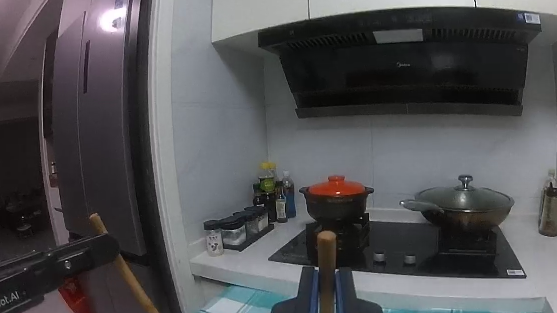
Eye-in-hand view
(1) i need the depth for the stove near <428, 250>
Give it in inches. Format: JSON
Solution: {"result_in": 35.7}
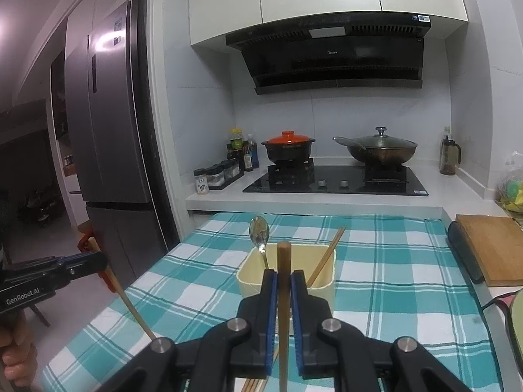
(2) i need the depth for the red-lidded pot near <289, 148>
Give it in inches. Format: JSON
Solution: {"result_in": 41.3}
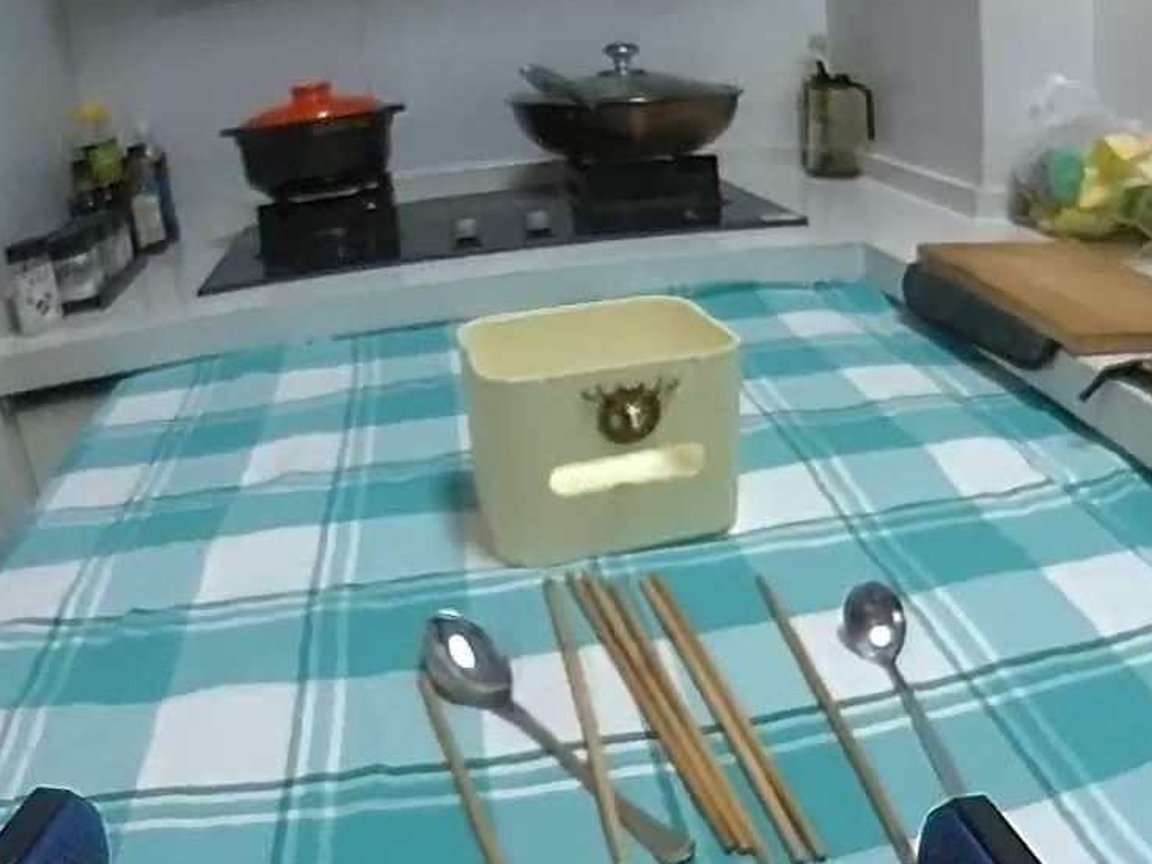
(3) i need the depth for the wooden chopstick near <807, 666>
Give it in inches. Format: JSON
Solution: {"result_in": 19.0}
